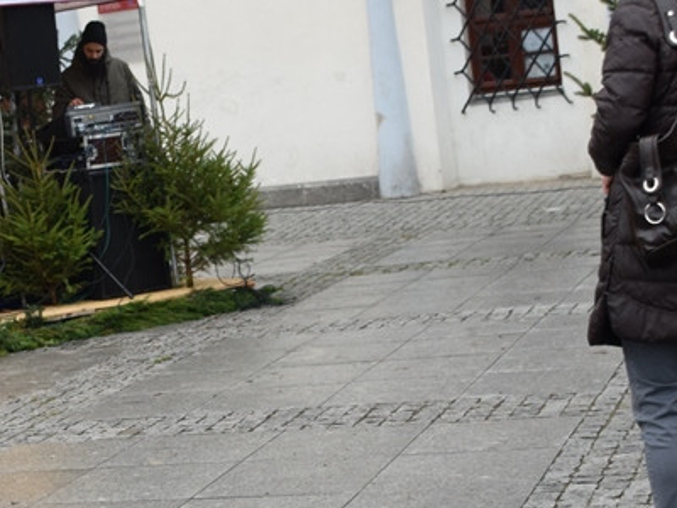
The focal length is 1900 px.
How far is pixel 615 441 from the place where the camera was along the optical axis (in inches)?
285

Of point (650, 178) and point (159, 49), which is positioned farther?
point (159, 49)

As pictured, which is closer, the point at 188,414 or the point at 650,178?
the point at 650,178

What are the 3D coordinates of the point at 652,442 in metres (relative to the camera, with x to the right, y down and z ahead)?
(0.80, 0.49, 4.98)

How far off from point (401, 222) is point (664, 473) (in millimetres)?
12640

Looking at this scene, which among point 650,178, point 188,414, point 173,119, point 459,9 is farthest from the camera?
point 459,9

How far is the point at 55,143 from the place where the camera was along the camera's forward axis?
12658mm

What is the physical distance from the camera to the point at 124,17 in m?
20.0

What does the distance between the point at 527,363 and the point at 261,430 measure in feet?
5.37

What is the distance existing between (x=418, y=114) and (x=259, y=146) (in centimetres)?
179

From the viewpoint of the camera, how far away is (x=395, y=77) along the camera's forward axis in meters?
20.1

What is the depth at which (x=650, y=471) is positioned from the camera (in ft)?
16.4

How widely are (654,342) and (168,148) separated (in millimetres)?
8145

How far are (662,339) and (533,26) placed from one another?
1541cm

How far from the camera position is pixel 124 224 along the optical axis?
12.8m

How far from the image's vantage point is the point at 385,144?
2030 centimetres

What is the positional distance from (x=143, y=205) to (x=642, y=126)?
816cm

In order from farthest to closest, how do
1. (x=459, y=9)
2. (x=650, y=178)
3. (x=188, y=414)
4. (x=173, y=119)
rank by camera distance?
(x=459, y=9) > (x=173, y=119) > (x=188, y=414) > (x=650, y=178)

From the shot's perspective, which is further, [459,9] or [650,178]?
[459,9]

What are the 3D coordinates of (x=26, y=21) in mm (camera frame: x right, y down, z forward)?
(-2117, -1584, 12803)

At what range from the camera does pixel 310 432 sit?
7944 mm

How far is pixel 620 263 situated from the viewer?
492cm

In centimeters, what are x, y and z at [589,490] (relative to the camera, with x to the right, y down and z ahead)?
(84, 80, 651)
